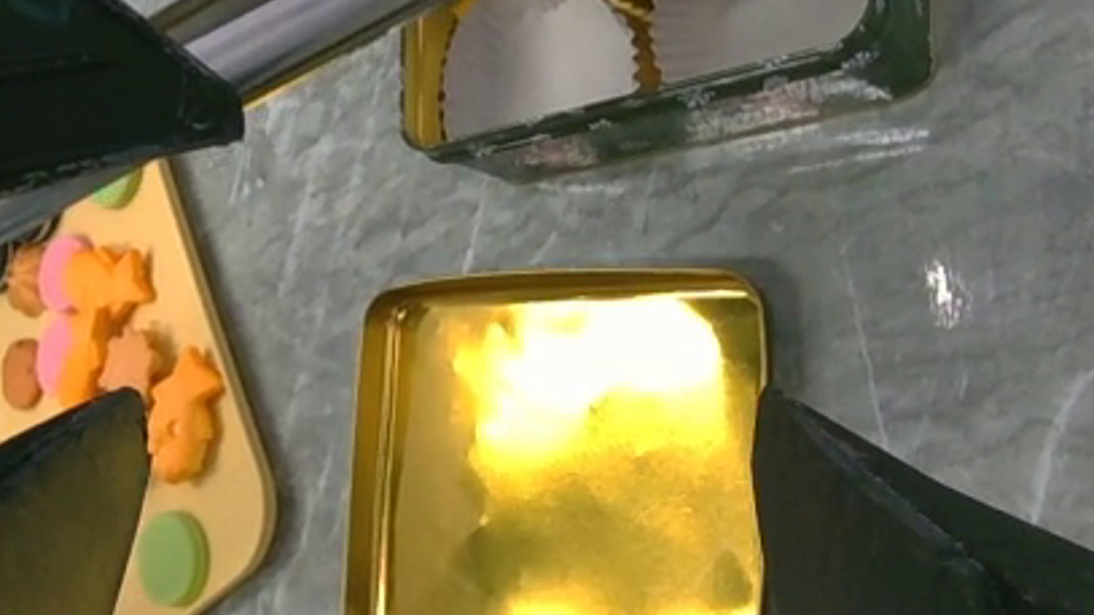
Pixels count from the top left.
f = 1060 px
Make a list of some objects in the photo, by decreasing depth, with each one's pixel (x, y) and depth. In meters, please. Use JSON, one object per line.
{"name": "orange cookie", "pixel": [22, 291], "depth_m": 0.618}
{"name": "brown round cookie", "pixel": [20, 385], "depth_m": 0.612}
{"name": "pink round cookie", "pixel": [60, 251], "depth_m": 0.591}
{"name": "pink round cookie", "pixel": [55, 345], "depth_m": 0.585}
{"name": "orange cookie", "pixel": [76, 380], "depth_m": 0.555}
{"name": "orange cookie", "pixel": [114, 280], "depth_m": 0.551}
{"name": "orange cookie", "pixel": [133, 361], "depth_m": 0.530}
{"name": "green round cookie", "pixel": [173, 554], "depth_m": 0.502}
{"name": "orange cookie", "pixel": [181, 422], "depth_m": 0.498}

